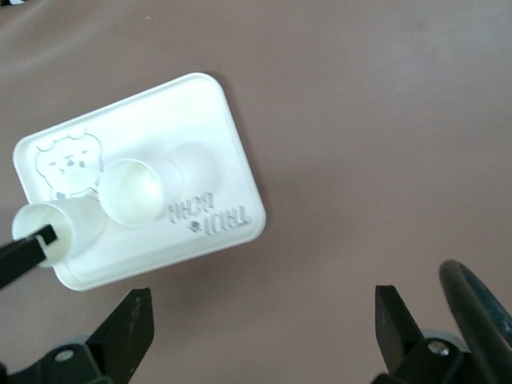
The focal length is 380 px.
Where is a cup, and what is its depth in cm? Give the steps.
Pixel: (77, 218)
Opposite edges: (47, 202), (74, 254)
Apparent size = sqrt((74 - 47)**2 + (254 - 202)**2) = 59 px
Physical size ~ 6.7 cm
Depth = focal length * physical size / apparent size = 380 * 6.7 / 59 = 43.2 cm
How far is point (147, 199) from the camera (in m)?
0.45
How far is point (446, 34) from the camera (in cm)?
43.4
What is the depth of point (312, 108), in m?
0.46
